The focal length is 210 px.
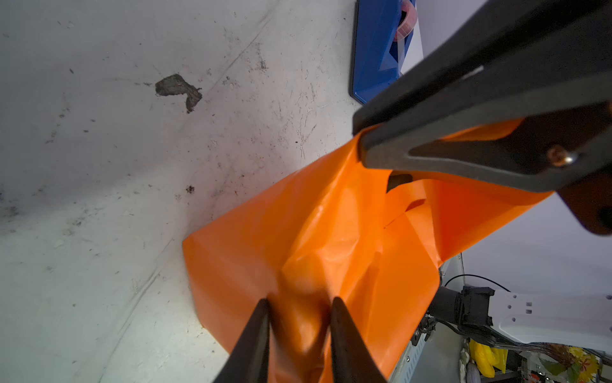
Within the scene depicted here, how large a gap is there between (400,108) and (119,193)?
0.175 metres

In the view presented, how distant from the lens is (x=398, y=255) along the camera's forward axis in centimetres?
13.7

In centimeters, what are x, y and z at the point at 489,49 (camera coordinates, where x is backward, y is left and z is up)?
(-6.2, -5.5, 3.8)

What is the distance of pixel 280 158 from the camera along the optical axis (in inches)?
9.25

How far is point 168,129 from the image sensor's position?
16.5 cm

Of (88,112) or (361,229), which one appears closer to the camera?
(361,229)

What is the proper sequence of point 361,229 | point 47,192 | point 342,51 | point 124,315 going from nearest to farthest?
1. point 361,229
2. point 47,192
3. point 124,315
4. point 342,51

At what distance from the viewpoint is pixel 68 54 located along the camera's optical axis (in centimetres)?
13.0

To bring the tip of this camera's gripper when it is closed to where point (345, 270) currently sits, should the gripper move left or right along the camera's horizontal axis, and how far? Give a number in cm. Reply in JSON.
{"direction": "right", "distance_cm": 2.1}

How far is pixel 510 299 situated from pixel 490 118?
0.479 m

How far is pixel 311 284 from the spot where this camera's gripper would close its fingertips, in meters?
0.019

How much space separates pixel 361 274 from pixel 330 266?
32mm

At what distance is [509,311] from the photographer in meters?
0.357

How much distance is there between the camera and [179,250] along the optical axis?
0.169m

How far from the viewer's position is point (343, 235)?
0.308 ft

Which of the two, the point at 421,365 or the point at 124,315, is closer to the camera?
the point at 124,315

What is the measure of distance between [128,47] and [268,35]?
0.129 m

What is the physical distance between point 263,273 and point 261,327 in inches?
0.73

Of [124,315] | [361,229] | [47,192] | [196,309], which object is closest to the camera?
[361,229]

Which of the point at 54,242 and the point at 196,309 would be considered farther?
the point at 196,309

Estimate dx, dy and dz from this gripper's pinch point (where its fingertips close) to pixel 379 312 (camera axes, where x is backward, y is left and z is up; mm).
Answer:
(-19, -42, -9)

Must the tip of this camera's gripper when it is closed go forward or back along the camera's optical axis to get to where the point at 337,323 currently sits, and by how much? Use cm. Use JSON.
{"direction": "back", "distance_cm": 1.7}

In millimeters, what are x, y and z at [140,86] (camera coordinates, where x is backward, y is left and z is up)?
(-154, 114, 68)

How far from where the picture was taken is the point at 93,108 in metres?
0.137

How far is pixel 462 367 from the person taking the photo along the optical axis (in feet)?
2.259

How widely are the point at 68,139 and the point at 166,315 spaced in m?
0.127

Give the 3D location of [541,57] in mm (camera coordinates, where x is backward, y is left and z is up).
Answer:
(-52, -59, 30)
